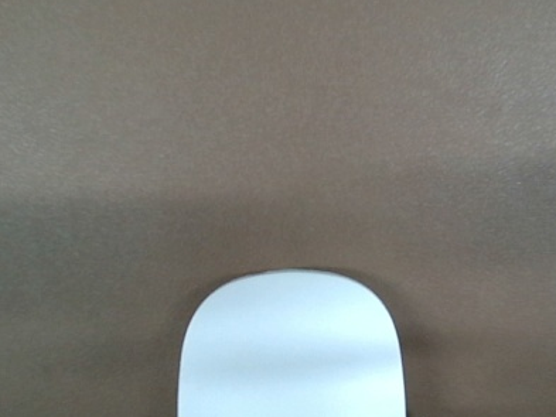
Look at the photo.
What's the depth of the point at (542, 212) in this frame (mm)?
The depth is 141 mm.

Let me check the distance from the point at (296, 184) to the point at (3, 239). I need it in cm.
About 7.8 cm apart.

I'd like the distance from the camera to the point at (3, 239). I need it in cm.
I'd estimate 15.1 cm.

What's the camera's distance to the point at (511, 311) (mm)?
It's roughly 143 mm from the lens.

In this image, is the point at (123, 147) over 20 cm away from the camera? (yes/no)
No.

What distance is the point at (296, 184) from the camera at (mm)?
That's 145 mm.

